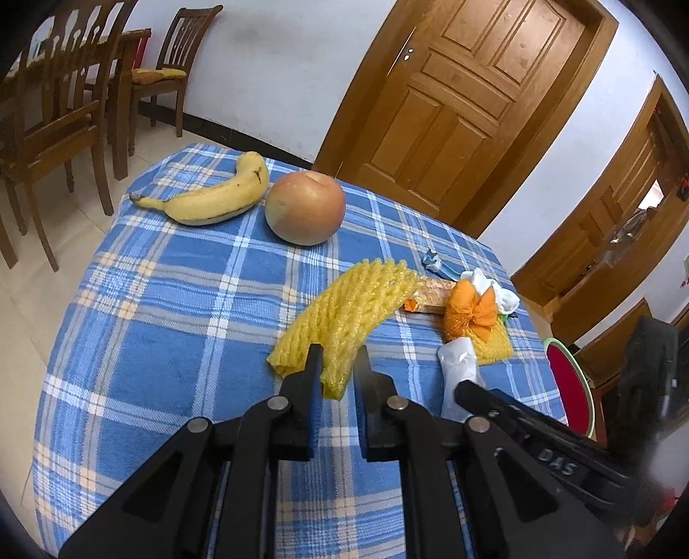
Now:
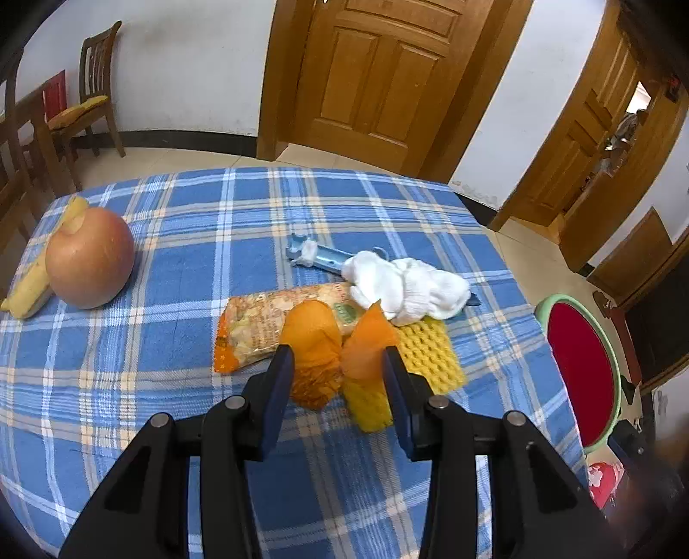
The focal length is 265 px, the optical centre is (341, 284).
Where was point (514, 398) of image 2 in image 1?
[532, 379]
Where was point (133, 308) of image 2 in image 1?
[330, 259]
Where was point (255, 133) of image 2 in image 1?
[312, 160]
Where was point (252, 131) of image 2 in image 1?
[309, 157]
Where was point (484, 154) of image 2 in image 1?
[505, 230]
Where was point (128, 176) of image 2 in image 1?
hidden
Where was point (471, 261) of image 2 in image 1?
hidden
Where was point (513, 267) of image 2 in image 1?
hidden
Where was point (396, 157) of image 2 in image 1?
hidden
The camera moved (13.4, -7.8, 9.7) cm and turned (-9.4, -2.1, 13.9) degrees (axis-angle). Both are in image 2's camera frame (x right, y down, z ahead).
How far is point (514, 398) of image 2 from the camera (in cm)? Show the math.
In image 1: (532, 379)
Lens distortion: too large to triangulate
Estimated depth ≈ 16.9 cm
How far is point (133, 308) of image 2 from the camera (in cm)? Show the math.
In image 1: (330, 259)
Lens distortion: too large to triangulate
Estimated depth ≈ 14.3 cm
